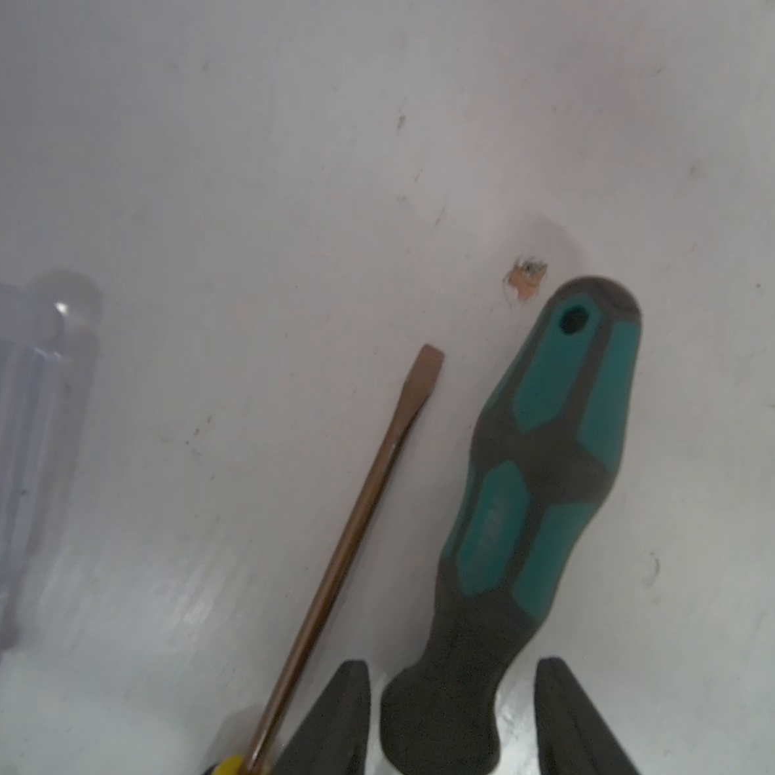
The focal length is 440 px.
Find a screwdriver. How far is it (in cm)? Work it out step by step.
Pixel: (548, 435)
Endpoints: (458, 513), (570, 552)
Size in pixels = sqrt((570 - 458)^2 + (552 - 513)^2) = 119 px
Actual size ≈ 2.3 cm
Depth = focal length * actual size / size in pixels = 440 * 2.3 / 119 = 8.5 cm
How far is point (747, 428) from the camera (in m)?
0.117
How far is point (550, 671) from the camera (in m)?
0.086
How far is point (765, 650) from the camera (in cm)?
11.7
